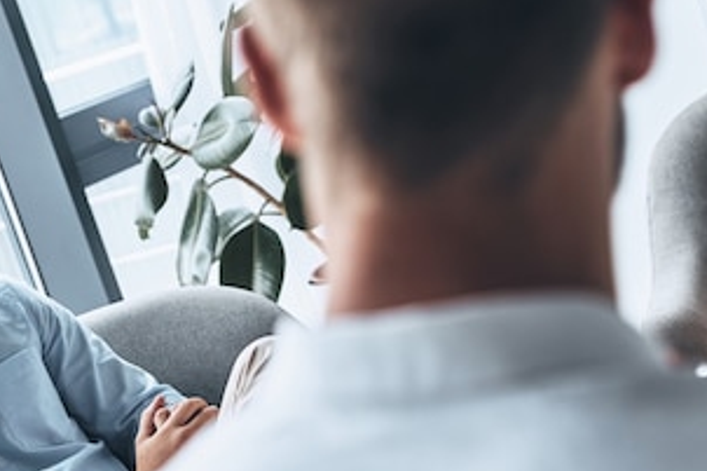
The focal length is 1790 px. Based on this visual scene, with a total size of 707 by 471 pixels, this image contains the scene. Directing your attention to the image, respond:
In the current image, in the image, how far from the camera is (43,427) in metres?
2.83

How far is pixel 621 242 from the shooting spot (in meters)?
4.44

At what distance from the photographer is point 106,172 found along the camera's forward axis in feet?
13.7

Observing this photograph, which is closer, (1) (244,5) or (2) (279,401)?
(2) (279,401)

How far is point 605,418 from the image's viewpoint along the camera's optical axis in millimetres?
642

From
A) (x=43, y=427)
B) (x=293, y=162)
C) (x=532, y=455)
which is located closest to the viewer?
(x=532, y=455)

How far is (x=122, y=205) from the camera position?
14.5ft

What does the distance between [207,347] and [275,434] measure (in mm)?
2360

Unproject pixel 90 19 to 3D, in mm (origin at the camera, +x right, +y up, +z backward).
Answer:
(-640, 522, -4382)

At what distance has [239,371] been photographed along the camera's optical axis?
2.63m

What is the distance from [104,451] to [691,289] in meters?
0.97

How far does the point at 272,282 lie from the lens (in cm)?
353

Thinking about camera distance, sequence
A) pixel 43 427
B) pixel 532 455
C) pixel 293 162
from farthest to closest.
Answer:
pixel 293 162
pixel 43 427
pixel 532 455

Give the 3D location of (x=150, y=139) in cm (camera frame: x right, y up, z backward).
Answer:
(-41, 20, -367)

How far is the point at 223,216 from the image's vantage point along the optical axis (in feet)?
11.8

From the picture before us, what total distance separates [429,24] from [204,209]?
2891mm

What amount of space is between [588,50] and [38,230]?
3.46 meters

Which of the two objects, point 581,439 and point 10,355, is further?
point 10,355

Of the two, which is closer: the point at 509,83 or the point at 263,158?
the point at 509,83

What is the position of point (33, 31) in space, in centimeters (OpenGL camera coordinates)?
(-76, 48, -429)

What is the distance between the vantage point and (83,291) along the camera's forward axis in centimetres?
409

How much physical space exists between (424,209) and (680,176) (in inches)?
85.2

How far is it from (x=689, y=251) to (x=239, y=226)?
1.19 metres
